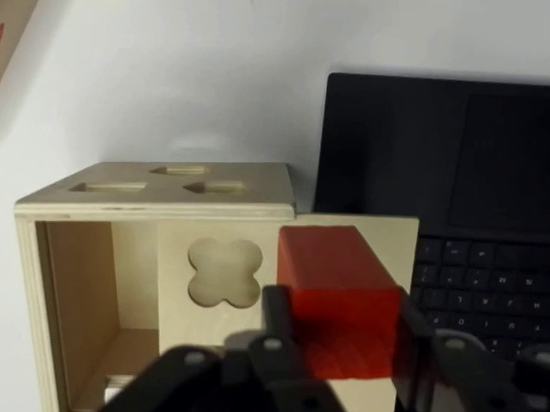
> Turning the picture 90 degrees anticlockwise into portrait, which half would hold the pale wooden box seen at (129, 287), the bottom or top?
bottom
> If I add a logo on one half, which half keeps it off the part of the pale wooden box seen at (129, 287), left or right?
right
